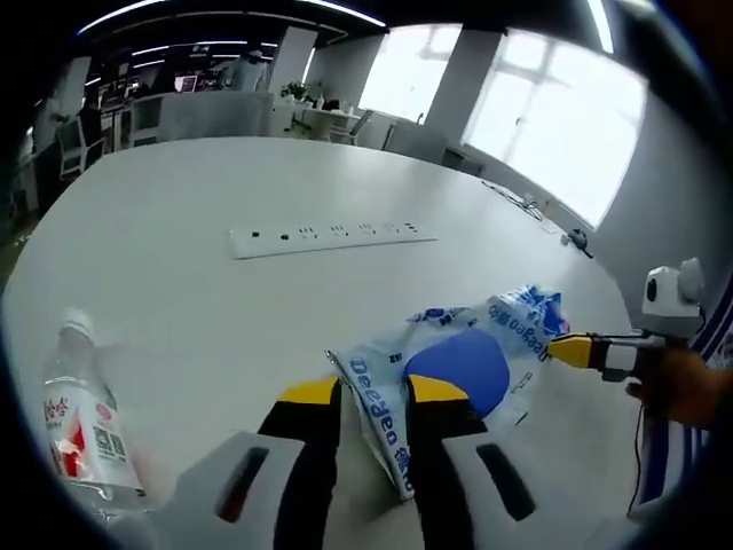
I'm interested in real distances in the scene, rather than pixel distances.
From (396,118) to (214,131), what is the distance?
3.15 m

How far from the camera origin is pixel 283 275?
0.21m

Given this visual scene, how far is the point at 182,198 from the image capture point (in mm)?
253

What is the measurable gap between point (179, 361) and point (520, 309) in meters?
0.32

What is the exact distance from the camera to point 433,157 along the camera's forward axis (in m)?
1.79

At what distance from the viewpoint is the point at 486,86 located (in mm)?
1872

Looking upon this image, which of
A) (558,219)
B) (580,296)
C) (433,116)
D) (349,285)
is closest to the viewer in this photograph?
(349,285)

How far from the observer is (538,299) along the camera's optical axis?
11.30 inches

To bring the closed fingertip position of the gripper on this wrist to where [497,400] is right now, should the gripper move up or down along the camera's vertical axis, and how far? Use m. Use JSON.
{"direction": "down", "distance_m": 0.051}

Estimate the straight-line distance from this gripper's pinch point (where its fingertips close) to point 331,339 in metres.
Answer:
0.06

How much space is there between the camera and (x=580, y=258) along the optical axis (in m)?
0.82

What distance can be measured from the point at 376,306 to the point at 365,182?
348 millimetres

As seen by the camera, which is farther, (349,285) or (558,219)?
(558,219)

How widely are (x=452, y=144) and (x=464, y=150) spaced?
172 mm

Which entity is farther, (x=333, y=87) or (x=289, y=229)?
(x=333, y=87)

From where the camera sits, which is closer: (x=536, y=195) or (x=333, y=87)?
(x=536, y=195)

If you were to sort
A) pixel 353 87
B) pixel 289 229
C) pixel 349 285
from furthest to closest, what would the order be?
pixel 353 87, pixel 289 229, pixel 349 285

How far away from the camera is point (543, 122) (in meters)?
1.55

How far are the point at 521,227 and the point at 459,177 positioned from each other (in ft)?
1.53

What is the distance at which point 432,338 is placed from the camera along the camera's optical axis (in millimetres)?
199

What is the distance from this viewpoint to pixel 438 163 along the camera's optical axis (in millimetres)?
1795

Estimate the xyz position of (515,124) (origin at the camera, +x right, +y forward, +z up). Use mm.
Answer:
(1465, 1802, 1514)

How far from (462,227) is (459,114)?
262.1 centimetres

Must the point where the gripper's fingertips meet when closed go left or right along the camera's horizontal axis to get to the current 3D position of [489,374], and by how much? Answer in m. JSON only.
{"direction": "right", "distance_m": 0.100}

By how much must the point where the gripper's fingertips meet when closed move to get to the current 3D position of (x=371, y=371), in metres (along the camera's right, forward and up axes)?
(0.002, 0.019, -0.012)

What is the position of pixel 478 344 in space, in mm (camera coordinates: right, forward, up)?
(95, 197, -65)

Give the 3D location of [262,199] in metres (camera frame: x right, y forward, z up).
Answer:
(-0.156, 0.307, 0.103)
